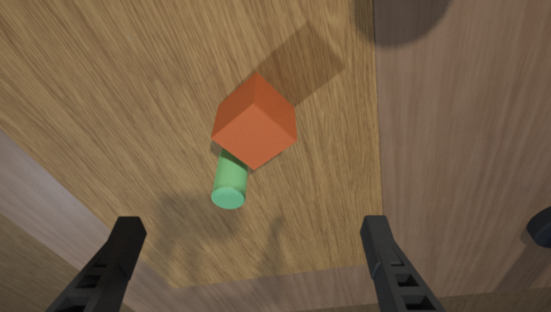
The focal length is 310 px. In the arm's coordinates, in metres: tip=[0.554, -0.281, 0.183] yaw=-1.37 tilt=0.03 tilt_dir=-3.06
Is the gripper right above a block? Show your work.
Block: at (255, 123)
Spot straight below the gripper: (263, 59)
Error right in the image ≈ -0.006 m
Error up in the image ≈ -0.029 m
Image right, in the arm's axes = (cos(yaw), sin(yaw)) = (cos(-1.37), sin(-1.37)) = (0.199, -0.980)
Image up, in the arm's axes = (-sin(yaw), cos(yaw)) = (0.980, 0.199)
Move = error right × image right + error up × image up = -0.006 × (0.199, -0.980) + (-0.029) × (0.980, 0.199) = (-0.030, 0.000) m
Goal = tip + move = (0.554, -0.281) + (-0.030, 0.000) = (0.524, -0.281) m
Distance to move = √((-0.030)² + 0.000²) = 0.030 m
Lined up (within 0.02 m)? 0.030 ≥ 0.02, so no
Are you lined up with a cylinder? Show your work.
Cylinder: at (230, 181)
Spot straight below the gripper: (263, 59)
Error right in the image ≈ -0.033 m
Error up in the image ≈ -0.100 m
Image right, in the arm's axes = (cos(yaw), sin(yaw)) = (cos(-1.37), sin(-1.37)) = (0.199, -0.980)
Image up, in the arm's axes = (-sin(yaw), cos(yaw)) = (0.980, 0.199)
Move = error right × image right + error up × image up = -0.033 × (0.199, -0.980) + (-0.100) × (0.980, 0.199) = (-0.105, 0.012) m
Goal = tip + move = (0.554, -0.281) + (-0.105, 0.012) = (0.449, -0.269) m
Distance to move = √((-0.105)² + 0.012²) = 0.106 m
Lined up (within 0.02 m)? 0.106 ≥ 0.02, so no
